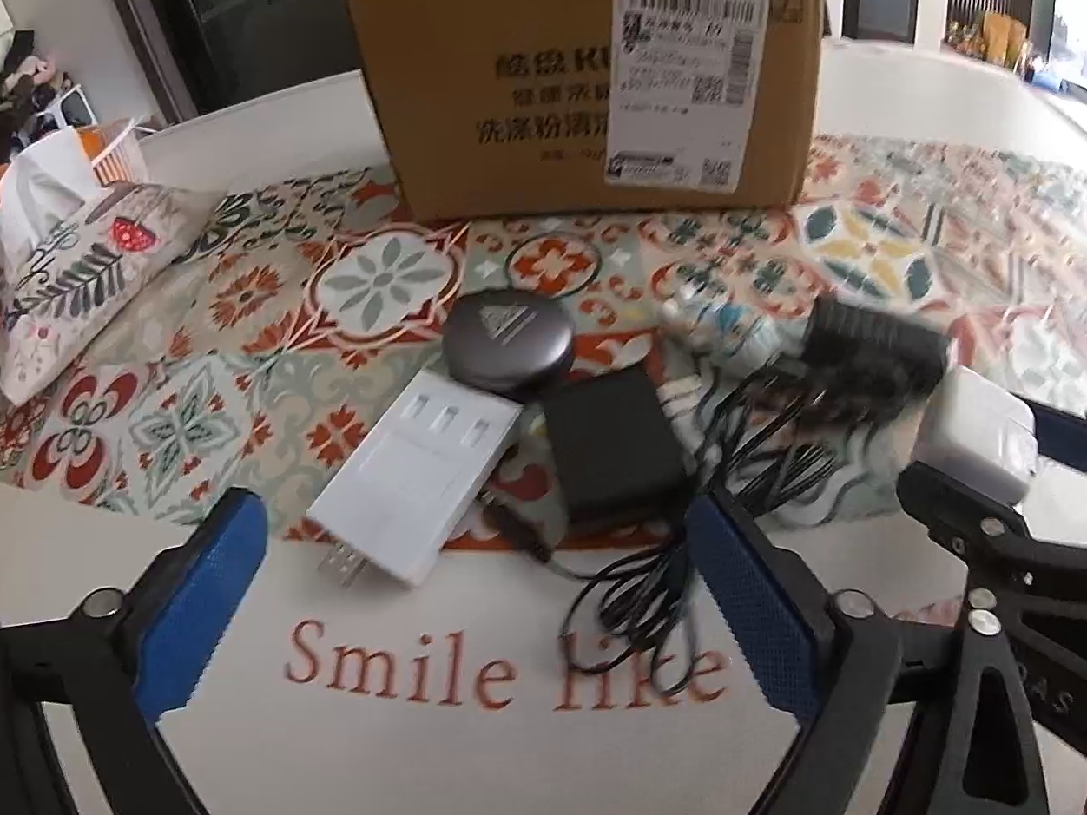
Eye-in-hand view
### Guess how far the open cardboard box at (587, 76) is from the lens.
23.1 cm

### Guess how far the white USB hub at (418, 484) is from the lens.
18.3 cm

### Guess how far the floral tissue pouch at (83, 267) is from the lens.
30.0 cm

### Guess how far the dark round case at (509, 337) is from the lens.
20.7 cm

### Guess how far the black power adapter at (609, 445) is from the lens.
16.5 cm

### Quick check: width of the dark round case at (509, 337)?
5.5 cm

